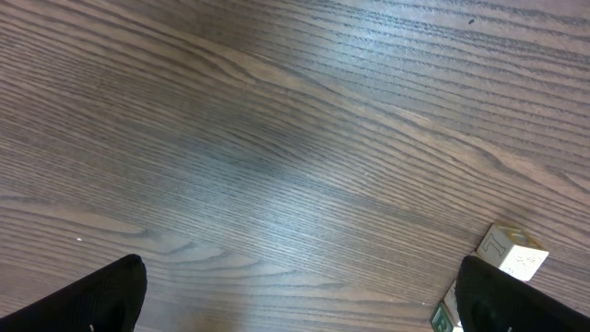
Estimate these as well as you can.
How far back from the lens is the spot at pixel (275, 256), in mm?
about 265 millimetres
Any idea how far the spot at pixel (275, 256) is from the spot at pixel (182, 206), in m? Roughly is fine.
about 0.09 metres
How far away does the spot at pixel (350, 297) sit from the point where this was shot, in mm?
about 285 millimetres
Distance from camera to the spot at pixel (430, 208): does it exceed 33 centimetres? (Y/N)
N
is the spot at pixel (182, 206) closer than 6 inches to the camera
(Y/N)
N
